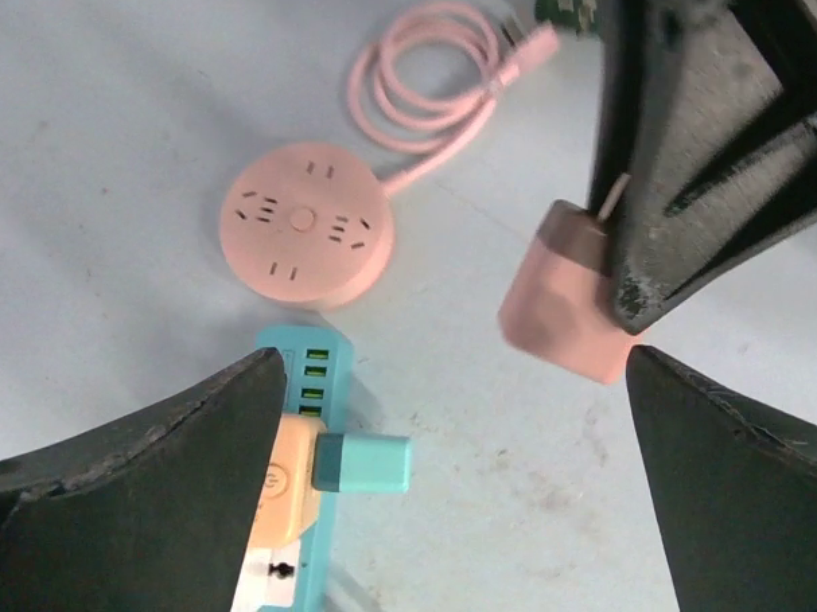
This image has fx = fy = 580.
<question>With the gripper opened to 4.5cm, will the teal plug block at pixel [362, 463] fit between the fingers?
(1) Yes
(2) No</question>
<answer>1</answer>
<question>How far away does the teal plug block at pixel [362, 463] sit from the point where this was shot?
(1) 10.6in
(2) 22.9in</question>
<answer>1</answer>
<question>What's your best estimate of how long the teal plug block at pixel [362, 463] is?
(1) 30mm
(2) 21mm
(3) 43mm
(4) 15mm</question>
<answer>3</answer>
